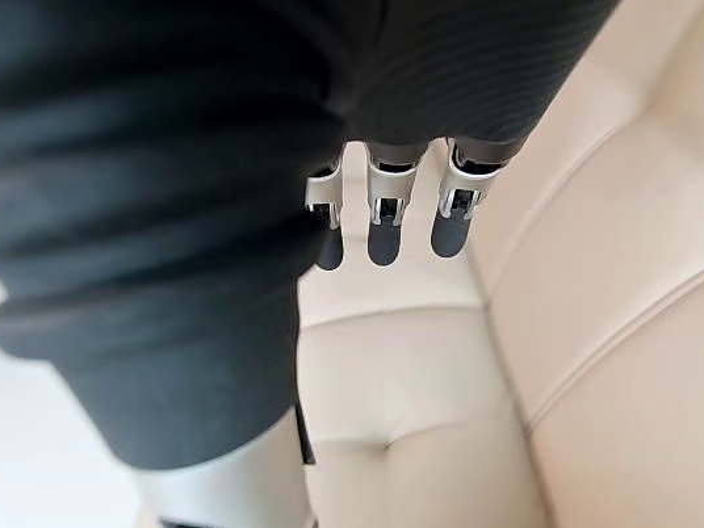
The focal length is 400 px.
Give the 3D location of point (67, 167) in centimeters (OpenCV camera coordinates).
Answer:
(-3.0, -1.0, 4.3)

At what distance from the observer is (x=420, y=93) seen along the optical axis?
0.07 meters

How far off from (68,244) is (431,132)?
0.07 meters

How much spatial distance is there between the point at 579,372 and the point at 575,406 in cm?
3.4

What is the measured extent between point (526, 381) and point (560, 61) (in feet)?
1.56

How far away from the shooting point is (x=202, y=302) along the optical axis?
2.11 inches

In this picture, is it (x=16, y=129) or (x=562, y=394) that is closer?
(x=16, y=129)

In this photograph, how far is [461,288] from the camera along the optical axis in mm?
616

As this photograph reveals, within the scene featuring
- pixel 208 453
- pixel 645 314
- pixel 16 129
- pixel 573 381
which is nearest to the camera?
pixel 16 129

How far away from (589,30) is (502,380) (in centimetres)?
49.7

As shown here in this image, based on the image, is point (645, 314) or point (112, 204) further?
point (645, 314)

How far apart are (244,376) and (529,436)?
0.48 metres

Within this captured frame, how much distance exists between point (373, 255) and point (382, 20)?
0.14 m

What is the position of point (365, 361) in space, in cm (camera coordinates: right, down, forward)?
(1.9, 14.1, 56.1)

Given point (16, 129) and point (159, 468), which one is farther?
point (159, 468)

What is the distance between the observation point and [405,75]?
69mm

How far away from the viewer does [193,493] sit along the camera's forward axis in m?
0.06

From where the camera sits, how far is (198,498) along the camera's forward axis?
6.3 centimetres

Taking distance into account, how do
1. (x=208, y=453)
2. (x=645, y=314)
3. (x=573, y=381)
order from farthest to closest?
(x=573, y=381) > (x=645, y=314) > (x=208, y=453)

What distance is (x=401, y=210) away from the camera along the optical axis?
0.17 m

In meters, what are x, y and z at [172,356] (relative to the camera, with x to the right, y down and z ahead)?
(-0.025, 0.013, 0.054)

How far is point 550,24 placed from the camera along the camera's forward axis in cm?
6.2

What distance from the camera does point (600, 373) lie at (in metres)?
0.37
